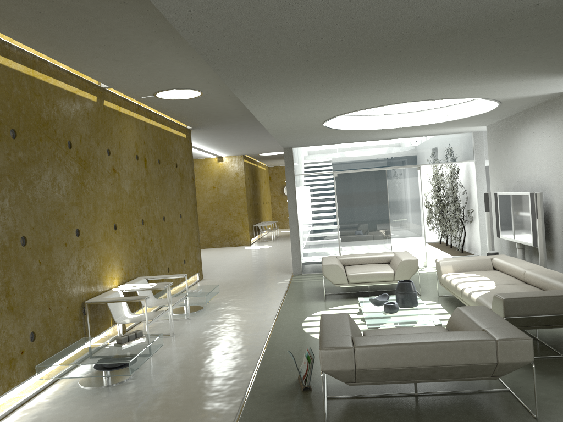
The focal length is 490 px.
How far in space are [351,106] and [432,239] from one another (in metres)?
9.69

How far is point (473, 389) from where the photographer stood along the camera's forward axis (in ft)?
12.9

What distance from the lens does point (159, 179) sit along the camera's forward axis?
27.6ft

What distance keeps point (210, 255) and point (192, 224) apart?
211 inches

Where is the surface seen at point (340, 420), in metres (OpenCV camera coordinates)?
(0.43, 1.54, 3.60)

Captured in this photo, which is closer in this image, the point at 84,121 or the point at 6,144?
the point at 6,144

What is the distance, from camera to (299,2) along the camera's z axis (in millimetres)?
2595

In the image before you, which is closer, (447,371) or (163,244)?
(447,371)

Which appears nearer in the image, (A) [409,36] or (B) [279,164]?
(A) [409,36]

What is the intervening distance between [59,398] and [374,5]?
420 centimetres

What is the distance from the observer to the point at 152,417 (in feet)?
12.8

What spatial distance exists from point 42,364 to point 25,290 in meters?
0.70

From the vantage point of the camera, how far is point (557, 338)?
501 centimetres

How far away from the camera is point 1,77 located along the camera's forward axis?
440cm

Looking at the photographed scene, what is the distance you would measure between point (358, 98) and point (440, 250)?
22.7ft

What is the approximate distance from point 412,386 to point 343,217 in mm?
6274

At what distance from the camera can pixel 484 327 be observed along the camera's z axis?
12.1ft

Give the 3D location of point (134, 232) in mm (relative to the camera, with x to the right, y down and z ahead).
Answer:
(-2159, 312, 7184)

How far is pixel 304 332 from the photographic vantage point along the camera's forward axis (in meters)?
5.96

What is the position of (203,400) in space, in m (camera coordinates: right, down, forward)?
(-0.66, 1.61, 4.15)

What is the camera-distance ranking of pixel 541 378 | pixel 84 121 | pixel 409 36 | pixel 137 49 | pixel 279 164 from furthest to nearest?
pixel 279 164 > pixel 84 121 > pixel 137 49 > pixel 541 378 > pixel 409 36

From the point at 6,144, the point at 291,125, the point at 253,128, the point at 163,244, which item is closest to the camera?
the point at 6,144

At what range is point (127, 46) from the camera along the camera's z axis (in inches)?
193
